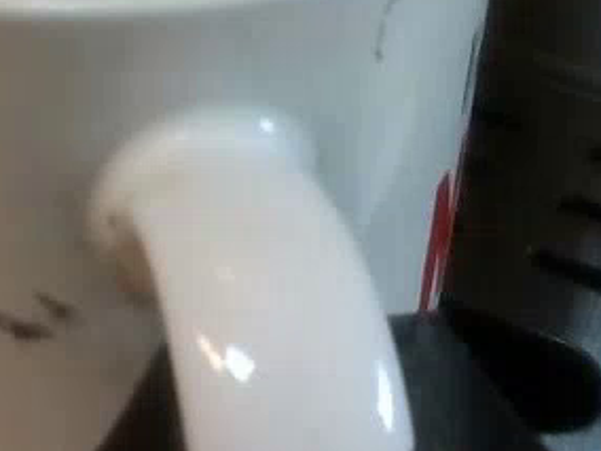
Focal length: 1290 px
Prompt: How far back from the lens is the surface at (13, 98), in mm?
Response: 116 mm

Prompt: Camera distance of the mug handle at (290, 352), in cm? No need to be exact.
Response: 9 cm

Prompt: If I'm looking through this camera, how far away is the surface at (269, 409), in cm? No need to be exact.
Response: 9 cm

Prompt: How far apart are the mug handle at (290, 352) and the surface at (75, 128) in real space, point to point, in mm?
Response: 37 mm

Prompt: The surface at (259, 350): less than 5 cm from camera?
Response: no

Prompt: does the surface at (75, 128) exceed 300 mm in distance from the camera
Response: no

